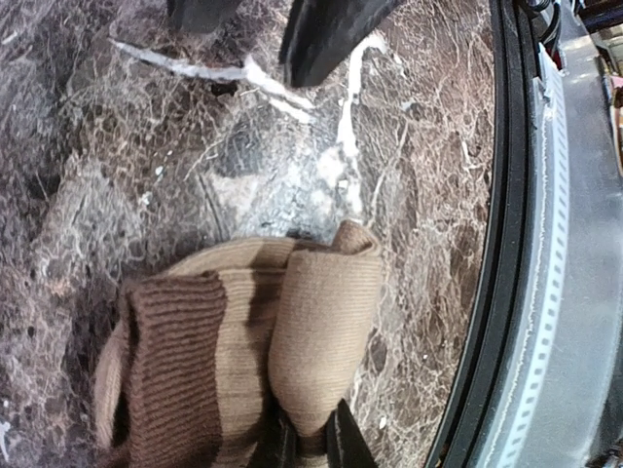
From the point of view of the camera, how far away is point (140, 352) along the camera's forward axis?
62 millimetres

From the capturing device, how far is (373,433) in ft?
0.39

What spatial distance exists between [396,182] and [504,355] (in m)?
0.13

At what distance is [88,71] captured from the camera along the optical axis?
0.08 meters

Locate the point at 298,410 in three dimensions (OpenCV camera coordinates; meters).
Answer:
(-0.001, 0.043, 0.075)

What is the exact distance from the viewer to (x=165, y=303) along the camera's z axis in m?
0.07

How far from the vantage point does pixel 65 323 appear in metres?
0.07

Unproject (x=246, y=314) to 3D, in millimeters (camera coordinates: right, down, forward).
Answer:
(-14, 20, 83)

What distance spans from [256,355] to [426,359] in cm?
8.7

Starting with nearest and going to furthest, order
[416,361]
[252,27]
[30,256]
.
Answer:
1. [30,256]
2. [252,27]
3. [416,361]

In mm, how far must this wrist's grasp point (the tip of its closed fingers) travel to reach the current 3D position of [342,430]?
23

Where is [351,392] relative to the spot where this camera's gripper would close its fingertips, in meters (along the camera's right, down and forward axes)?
(0.016, 0.004, 0.022)

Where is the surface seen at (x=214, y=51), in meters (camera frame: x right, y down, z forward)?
(-0.029, -0.060, 0.095)

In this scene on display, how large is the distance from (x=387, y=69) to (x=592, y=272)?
0.32 metres

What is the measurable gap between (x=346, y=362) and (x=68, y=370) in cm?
7.7

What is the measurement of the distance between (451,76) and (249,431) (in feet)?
0.59

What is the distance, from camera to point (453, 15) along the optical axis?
0.16 m

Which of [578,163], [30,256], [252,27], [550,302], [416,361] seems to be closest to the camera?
[30,256]

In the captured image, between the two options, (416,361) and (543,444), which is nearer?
(416,361)

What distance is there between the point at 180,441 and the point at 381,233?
0.10 meters

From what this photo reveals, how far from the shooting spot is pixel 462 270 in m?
0.15

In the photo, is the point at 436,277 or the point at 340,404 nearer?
the point at 340,404

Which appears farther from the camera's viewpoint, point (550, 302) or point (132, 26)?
point (550, 302)

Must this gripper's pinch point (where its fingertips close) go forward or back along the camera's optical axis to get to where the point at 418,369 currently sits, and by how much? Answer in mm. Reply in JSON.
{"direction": "forward", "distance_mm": 39}

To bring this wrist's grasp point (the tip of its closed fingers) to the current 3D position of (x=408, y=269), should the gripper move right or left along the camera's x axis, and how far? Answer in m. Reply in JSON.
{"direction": "right", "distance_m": 0.039}

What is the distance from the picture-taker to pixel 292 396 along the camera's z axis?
7.5 cm

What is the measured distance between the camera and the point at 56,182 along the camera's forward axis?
2.88 inches
